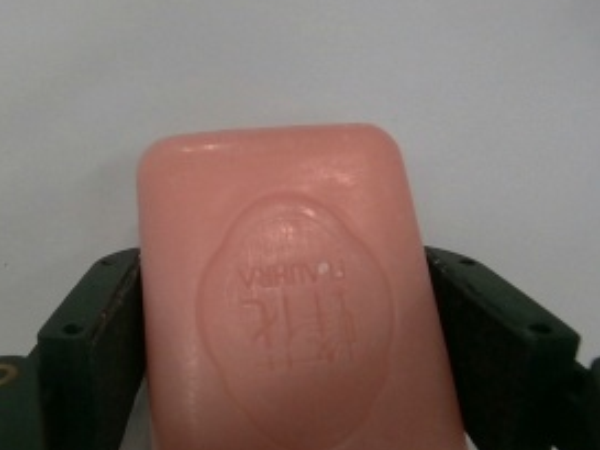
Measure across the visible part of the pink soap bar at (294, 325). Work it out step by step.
Real size ≈ 4.8 cm
Edge pixels: (148, 334), (437, 318)
Size in pixels = √((437 − 148)² + (334 − 318)²) = 289 px
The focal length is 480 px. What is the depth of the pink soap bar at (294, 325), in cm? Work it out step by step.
Distance = focal length × real size / size in pixels = 480 × 4.8 / 289 = 8.0 cm
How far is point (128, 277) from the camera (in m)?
0.084
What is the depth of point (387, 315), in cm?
7.7
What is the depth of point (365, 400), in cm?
7.3
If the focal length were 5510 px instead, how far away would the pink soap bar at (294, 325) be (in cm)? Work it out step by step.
Distance = focal length × real size / size in pixels = 5510 × 4.8 / 289 = 91.5 cm
